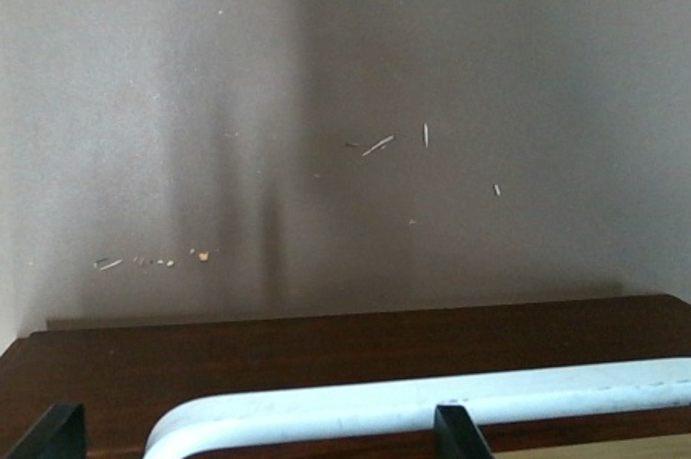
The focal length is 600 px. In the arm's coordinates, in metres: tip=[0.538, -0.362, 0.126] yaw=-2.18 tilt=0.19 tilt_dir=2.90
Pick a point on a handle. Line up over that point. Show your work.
Handle: pixel (325, 412)
Spot straight below the gripper: (260, 420)
Gap right in the image ≈ 0.016 m
Gap up in the image ≈ 0.010 m
Image right, in the arm's axes = (cos(yaw), sin(yaw)) = (cos(-2.18), sin(-2.18)) = (-0.572, -0.820)
Image up, in the arm's axes = (-sin(yaw), cos(yaw)) = (0.820, -0.572)
Move = gap right * image right + gap up * image up = 0.016 * (-0.572, -0.820) + 0.010 * (0.820, -0.572) = (-0.001, -0.019) m
New position = tip + move = (0.538, -0.362) + (-0.001, -0.019) = (0.537, -0.381) m
Length of the move = sqrt((-0.001)^2 + (-0.019)^2) = 0.019 m
Lined up to begin with (within 0.02 m)? 0.019 < 0.02, so yes
